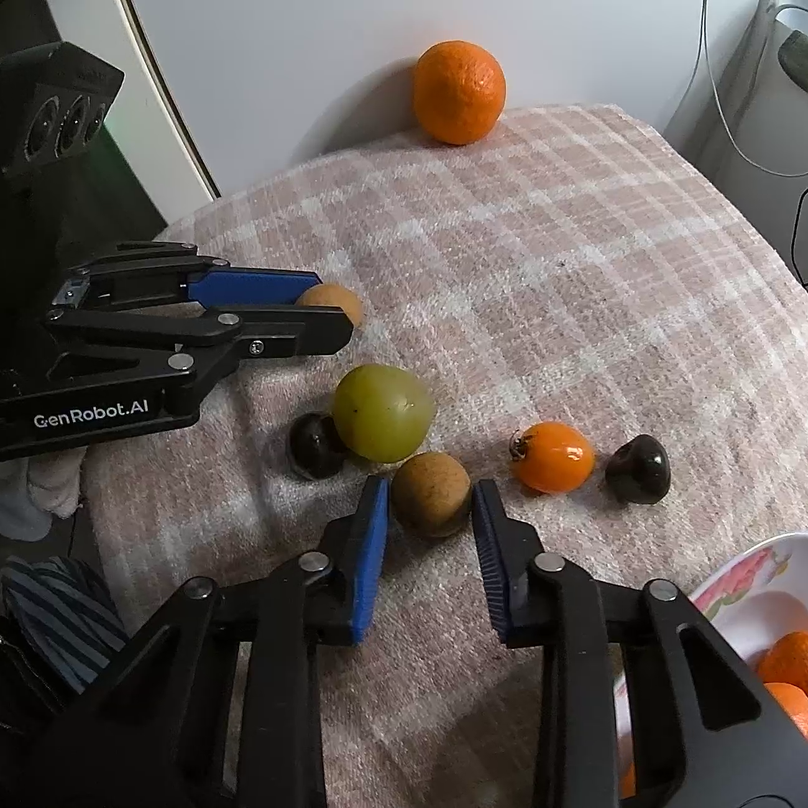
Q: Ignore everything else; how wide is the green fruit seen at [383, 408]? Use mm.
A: Approximately 33 mm.
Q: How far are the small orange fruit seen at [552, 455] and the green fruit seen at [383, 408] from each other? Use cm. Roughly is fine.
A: Approximately 6 cm.
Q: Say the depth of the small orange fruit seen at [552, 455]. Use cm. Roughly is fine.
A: Approximately 12 cm.
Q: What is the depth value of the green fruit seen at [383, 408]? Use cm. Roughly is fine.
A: Approximately 12 cm.
